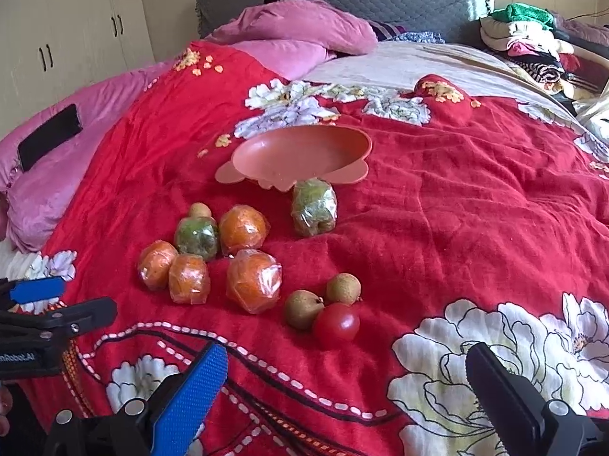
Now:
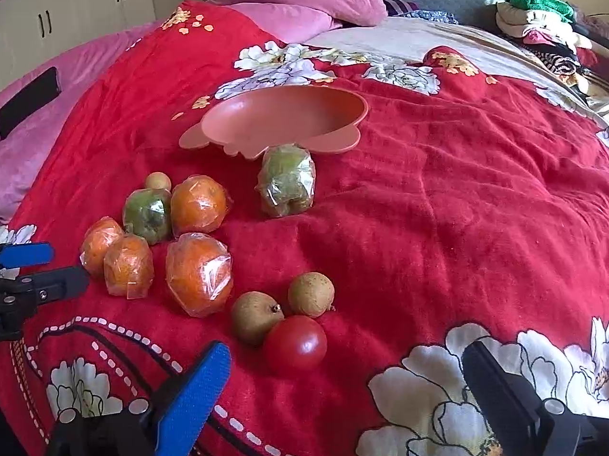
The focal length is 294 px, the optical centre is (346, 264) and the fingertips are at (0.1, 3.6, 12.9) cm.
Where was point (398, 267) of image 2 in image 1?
[406, 266]
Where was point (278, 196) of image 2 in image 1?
[310, 219]
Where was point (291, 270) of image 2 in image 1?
[326, 274]
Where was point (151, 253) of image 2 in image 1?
[207, 267]
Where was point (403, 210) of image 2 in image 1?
[406, 225]
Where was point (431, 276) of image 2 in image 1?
[431, 269]
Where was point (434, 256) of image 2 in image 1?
[432, 256]
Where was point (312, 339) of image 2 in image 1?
[349, 319]
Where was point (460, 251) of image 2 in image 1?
[451, 250]
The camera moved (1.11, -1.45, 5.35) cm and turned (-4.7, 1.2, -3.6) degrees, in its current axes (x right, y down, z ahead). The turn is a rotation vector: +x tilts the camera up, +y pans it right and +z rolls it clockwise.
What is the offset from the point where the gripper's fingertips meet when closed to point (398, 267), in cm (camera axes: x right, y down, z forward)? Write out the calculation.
Same point in image 1: (406, 266)
Lens distortion: small
With the camera's turn undone = (406, 266) rotated by (4.7, -1.2, 3.6) degrees = (400, 245)
Parallax in y = 245 - 267 = -22 px
Pixels from centre = 245 - 264 = -19 px
Depth = (focal length · move down - pixels from centre · move ahead) / parallax = (294 · (-1.45) - (-19) · 5.35) / (-22) = (-426.3 - (-101.65)) / (-22) = -324.65 / (-22) = 14.8 cm
Right of the camera = (x - centre x) · depth / focal length = (398 - 346) · 14.8 / 294 = 2.6 cm
Down from the camera = (y - centre y) · depth / focal length = (267 - 264) · 14.8 / 294 = 0.2 cm
Offset = (right, down, depth) - fingertips = (2.6, 0.2, 14.8) - (0.1, 3.6, 12.9) = (2.5, -3.4, 1.9) cm
Would the fingertips close on that exact spot? no
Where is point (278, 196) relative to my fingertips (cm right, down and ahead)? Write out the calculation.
Same point in image 1: (310, 219)
Lens distortion: small
With the camera's turn undone = (310, 219) rotated by (4.7, -1.2, 3.6) degrees = (307, 191)
Parallax in x = 307 - 278 = 29 px
Pixels from centre = 307 - 346 = -39 px
Depth = (focal length · move right - pixels from centre · move ahead) / parallax = (294 · 1.11 - (-39) · 5.35) / 29 = (326.34 - (-208.65)) / 29 = 534.99 / 29 = 18.4 cm
Right of the camera ≈ -4.5 cm
Down from the camera ≈ -4.4 cm
Offset = (right, down, depth) - fingertips = (-4.5, -4.4, 18.4) - (0.1, 3.6, 12.9) = (-4.6, -8.0, 5.5) cm
Would the fingertips close on that exact spot? no
